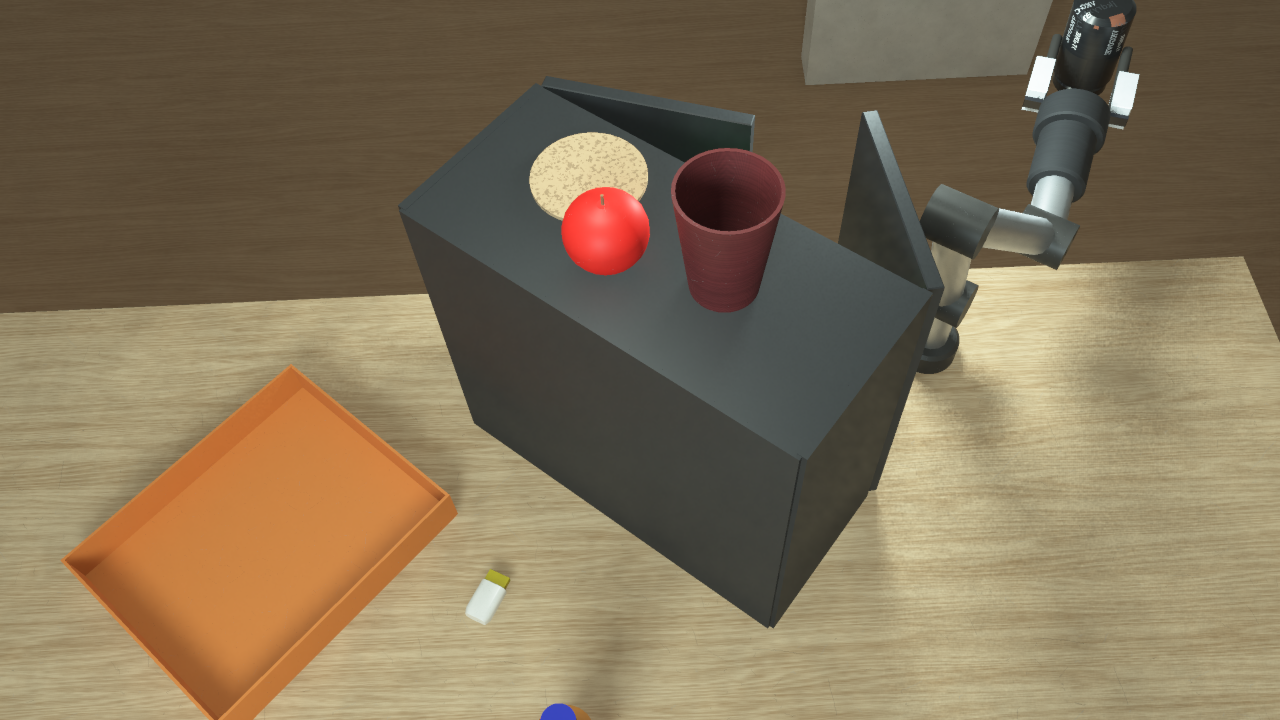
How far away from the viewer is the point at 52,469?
1.21m

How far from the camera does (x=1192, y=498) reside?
113.0 centimetres

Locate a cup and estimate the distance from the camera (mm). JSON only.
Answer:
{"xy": [726, 205], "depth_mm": 816}

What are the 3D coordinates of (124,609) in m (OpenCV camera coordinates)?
(-0.541, 0.262, 1.108)

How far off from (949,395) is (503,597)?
54.9 centimetres

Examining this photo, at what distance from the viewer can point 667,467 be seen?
0.93m

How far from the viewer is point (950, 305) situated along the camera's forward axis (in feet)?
3.69

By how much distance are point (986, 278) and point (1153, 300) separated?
0.642ft

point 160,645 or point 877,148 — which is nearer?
point 877,148

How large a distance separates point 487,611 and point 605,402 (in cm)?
30.0

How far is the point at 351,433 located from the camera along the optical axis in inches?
47.71

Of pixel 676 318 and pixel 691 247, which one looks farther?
pixel 676 318

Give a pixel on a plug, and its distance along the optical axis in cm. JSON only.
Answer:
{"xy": [487, 597], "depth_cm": 108.4}

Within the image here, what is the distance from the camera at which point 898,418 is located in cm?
101.4

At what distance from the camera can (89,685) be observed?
1.07 metres

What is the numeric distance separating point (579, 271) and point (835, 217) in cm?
181.0

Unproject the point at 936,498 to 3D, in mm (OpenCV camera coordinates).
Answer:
(320, 150, 1142)

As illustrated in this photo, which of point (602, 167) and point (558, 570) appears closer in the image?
point (602, 167)

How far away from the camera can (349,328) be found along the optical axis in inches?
51.01
